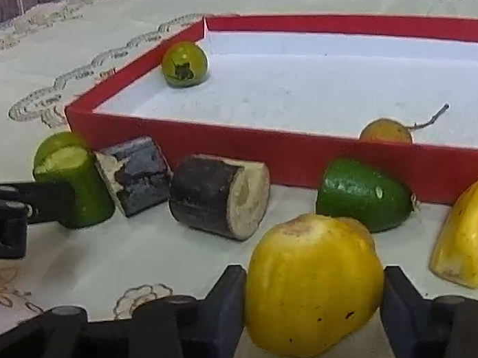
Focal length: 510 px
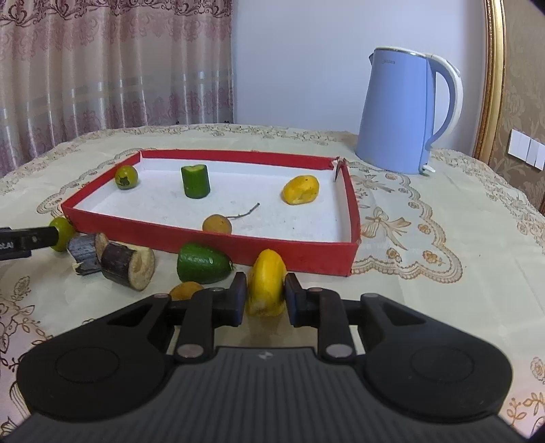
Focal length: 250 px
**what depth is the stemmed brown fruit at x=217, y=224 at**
I'd estimate 22.0 centimeters.

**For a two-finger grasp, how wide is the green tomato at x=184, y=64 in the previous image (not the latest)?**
I'd put it at 3.5 centimeters.

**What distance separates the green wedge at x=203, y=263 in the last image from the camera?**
Roughly 17.7 centimeters.

